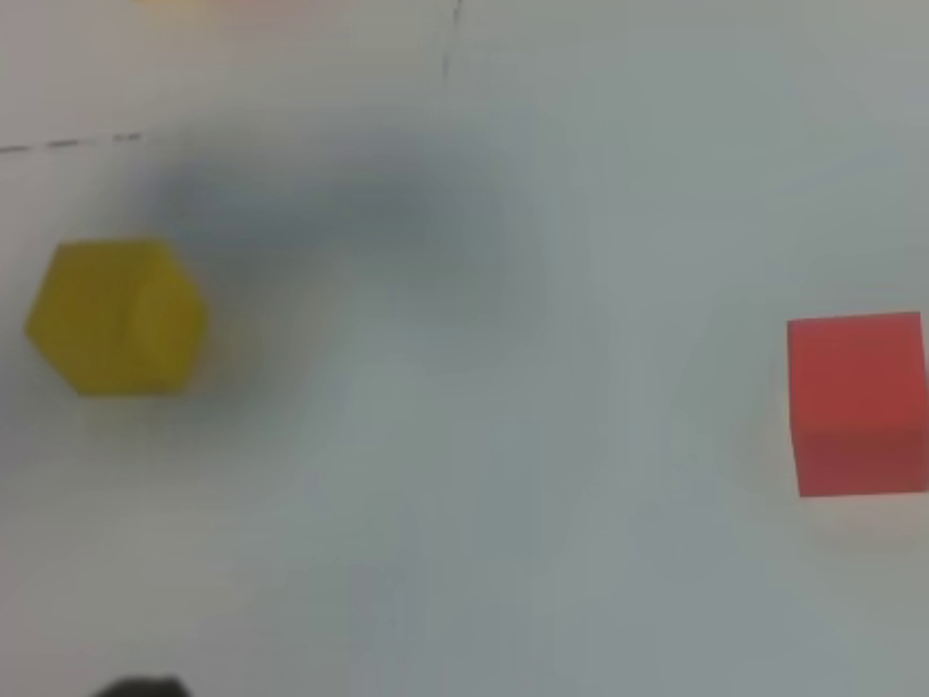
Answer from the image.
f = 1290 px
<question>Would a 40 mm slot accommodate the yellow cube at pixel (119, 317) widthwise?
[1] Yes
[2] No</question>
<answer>[2] No</answer>
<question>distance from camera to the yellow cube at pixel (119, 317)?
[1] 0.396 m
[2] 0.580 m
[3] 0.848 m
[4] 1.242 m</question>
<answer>[1] 0.396 m</answer>
